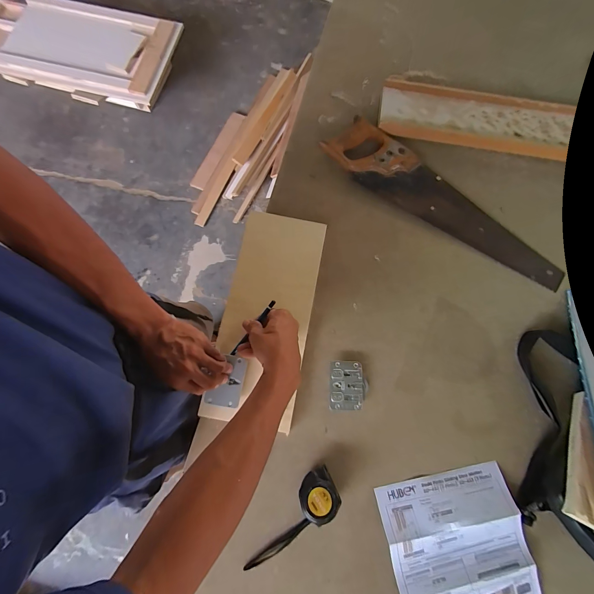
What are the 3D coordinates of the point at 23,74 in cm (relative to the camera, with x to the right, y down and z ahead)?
(-127.4, -103.5, 135.4)

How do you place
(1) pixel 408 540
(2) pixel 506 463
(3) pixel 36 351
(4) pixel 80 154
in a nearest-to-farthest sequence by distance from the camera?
(3) pixel 36 351 → (1) pixel 408 540 → (2) pixel 506 463 → (4) pixel 80 154

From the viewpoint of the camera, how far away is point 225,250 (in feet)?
4.584

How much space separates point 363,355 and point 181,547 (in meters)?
0.366

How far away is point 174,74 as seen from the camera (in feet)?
5.444

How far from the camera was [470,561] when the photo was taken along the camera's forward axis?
43.6 cm

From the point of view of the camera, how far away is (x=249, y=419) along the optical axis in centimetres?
32.7

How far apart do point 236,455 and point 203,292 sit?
110.9cm

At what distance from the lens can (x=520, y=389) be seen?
19.71 inches

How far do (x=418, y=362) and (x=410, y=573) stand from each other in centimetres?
30.9

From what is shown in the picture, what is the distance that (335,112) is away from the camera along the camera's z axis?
0.629 meters

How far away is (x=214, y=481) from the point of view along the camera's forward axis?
0.282 metres

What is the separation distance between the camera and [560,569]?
0.445 metres

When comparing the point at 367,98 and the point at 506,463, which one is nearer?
the point at 506,463

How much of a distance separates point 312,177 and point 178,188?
3.633ft

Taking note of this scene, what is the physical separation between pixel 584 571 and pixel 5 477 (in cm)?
76.1

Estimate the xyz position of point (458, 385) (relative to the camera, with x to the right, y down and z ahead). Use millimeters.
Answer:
(282, 155, 508)

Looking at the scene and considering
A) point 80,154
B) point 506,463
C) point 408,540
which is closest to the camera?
point 408,540

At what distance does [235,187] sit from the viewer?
1404mm

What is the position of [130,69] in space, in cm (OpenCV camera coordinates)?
(-78.3, -107.5, 137.3)

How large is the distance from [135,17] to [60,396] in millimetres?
1900

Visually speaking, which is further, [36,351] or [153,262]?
[153,262]

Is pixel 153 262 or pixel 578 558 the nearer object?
pixel 578 558
